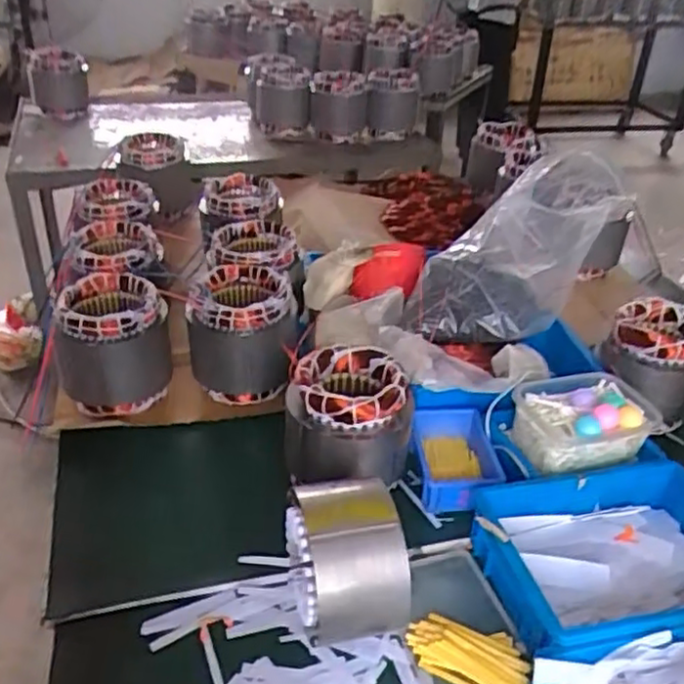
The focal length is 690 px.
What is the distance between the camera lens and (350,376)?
34.93 inches

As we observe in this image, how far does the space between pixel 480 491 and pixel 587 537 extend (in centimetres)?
13.0

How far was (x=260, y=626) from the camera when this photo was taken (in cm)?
73.0

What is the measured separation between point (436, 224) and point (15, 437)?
1442 mm

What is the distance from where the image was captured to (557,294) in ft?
3.337

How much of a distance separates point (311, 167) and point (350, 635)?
59.82 inches

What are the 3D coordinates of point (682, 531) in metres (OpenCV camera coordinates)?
(0.412, 0.229, 0.838)

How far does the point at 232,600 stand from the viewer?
748mm

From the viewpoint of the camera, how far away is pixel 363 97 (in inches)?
80.74

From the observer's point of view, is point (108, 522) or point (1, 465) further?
point (1, 465)

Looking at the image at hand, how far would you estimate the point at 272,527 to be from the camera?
80.0cm

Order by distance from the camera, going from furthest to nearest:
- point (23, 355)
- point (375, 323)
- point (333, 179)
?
point (23, 355) > point (333, 179) > point (375, 323)

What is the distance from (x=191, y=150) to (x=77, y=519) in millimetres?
1240

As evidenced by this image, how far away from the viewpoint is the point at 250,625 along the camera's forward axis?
731mm

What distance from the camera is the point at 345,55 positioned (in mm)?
2597

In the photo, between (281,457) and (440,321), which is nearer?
(281,457)

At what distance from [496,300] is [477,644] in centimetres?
50.3

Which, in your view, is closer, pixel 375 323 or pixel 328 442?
pixel 328 442

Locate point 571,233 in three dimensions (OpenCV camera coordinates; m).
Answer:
(0.355, -0.169, 1.075)

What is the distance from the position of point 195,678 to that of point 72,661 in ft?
0.420

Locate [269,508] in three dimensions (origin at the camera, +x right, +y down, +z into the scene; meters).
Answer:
(-0.086, 0.197, 0.820)

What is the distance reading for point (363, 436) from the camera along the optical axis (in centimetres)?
80.1

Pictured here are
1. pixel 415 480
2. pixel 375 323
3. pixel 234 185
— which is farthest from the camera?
pixel 234 185
